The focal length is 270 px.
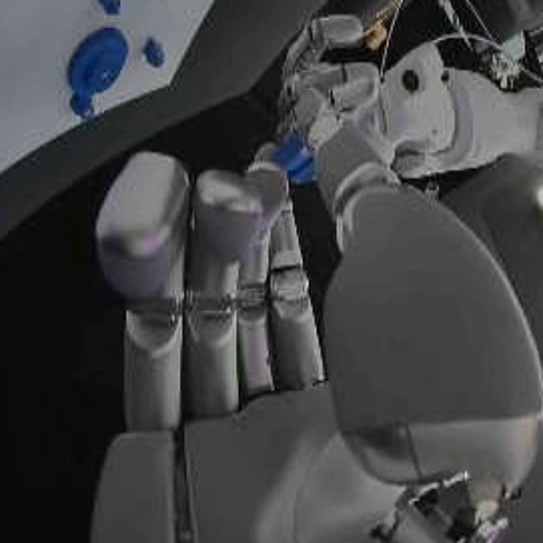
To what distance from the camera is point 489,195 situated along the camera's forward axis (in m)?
1.845

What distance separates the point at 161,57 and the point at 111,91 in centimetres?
6.7

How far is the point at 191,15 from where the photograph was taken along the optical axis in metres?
0.249

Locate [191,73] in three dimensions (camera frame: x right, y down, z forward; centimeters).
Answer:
(-14.0, -25.0, 38.2)

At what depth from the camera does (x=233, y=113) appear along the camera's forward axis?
1.145m

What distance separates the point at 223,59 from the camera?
425 mm

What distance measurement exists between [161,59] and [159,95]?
12.9 centimetres

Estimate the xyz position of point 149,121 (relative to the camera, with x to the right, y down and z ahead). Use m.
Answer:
(-0.210, -0.191, 0.399)

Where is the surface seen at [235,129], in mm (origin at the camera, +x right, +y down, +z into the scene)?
(-173, -501, 1133)

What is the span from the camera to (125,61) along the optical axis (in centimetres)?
20.7

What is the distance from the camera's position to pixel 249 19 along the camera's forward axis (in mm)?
362

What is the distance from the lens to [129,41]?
0.691ft

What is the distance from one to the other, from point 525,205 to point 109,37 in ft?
8.187

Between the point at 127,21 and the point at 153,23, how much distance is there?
0.037 m

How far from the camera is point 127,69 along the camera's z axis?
244 millimetres

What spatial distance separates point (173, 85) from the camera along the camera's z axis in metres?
0.367
